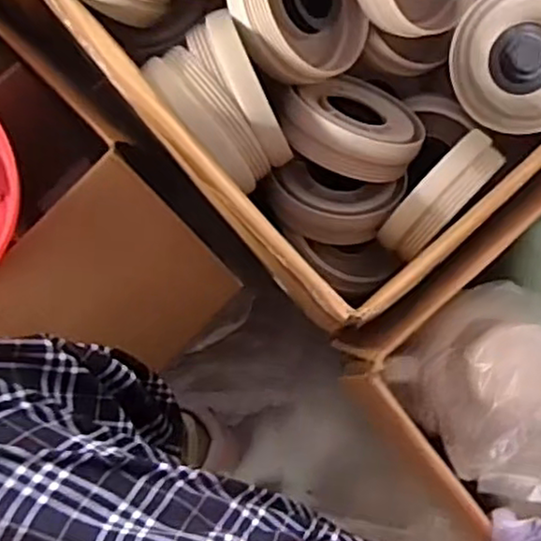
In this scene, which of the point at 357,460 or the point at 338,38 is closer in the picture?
the point at 338,38

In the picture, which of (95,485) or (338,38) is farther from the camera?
(338,38)

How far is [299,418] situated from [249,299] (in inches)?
7.28

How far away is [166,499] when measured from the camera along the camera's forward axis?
16.55 inches

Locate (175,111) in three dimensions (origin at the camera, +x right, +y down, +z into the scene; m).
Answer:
(-0.070, -0.118, 0.525)

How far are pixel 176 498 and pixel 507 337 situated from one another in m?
0.288

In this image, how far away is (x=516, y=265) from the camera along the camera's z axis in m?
0.633

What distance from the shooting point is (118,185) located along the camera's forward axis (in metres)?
0.613

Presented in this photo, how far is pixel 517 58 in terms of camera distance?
2.000 feet

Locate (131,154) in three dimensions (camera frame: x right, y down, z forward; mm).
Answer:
(-126, -104, 638)

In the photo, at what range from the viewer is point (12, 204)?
59.5 cm

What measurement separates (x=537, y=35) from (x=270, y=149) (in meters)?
0.252

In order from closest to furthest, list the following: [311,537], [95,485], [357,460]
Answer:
[95,485] < [311,537] < [357,460]

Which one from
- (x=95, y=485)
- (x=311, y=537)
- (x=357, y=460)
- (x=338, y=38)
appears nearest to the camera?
(x=95, y=485)

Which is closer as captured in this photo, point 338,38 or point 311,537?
point 311,537

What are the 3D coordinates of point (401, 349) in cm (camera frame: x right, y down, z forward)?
(11.6, 7.1, 58.7)

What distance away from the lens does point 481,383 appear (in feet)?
1.696

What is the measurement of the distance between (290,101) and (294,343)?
0.323 meters

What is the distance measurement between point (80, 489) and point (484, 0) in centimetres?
52.5

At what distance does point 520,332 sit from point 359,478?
1.181 feet

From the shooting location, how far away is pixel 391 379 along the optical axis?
585 millimetres

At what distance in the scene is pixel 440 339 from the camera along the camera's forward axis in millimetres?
580

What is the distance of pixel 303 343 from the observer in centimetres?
81.8
